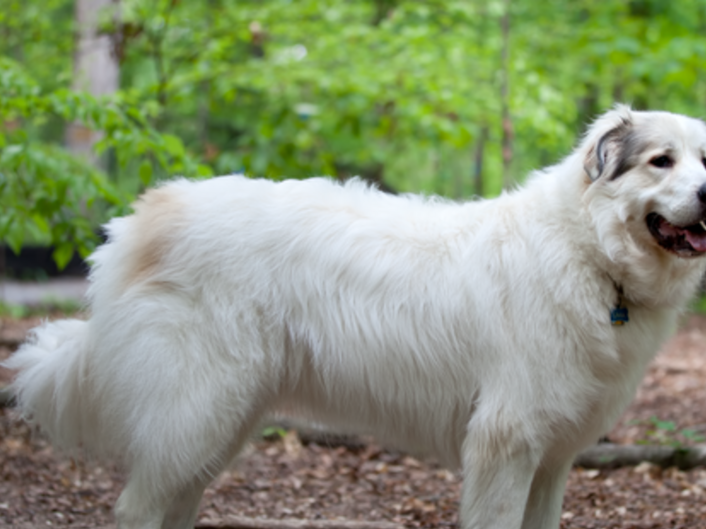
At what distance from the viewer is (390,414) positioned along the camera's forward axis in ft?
10.6

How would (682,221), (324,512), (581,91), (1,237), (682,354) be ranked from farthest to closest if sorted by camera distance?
(581,91), (682,354), (1,237), (324,512), (682,221)

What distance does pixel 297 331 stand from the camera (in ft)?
10.4

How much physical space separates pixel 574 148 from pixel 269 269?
1.37 metres

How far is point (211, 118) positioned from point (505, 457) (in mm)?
11764

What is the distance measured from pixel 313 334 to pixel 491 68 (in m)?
8.37

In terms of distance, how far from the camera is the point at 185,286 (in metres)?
3.13

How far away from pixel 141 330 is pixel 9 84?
2248 millimetres

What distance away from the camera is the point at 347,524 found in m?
3.59

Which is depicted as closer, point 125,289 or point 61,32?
point 125,289

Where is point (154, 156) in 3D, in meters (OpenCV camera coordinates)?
(-1.26, -0.68, 5.30)

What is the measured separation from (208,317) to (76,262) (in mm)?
13763

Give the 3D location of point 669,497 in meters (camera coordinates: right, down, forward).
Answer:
(1.62, 1.20, 4.12)

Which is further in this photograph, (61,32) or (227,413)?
(61,32)

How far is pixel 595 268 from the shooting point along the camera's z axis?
304cm

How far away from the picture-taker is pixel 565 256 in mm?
3035

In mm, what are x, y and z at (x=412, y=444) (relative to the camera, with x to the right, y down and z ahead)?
(242, 728, 3302)

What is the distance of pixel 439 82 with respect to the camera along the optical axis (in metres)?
9.27

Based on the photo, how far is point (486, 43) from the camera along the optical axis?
40.0 ft

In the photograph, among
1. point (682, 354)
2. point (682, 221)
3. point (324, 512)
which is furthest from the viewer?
point (682, 354)

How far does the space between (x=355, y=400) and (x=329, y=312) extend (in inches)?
14.7

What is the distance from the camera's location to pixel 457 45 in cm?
1047
